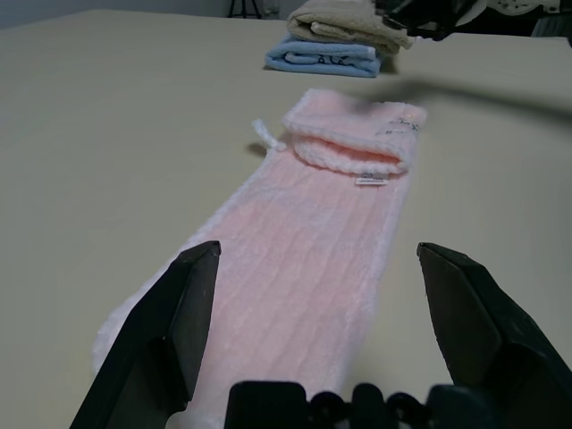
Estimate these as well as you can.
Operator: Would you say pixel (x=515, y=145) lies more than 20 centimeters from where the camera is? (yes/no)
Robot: yes
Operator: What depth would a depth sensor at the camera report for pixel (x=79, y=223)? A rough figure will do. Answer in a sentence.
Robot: The distance from the camera to pixel (x=79, y=223) is 27 centimeters.
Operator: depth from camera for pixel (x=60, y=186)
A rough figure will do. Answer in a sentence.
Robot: Pixel (x=60, y=186) is at a depth of 31 centimeters.
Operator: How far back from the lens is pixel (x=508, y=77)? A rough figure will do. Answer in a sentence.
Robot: Looking through the camera, pixel (x=508, y=77) is about 50 centimeters away.
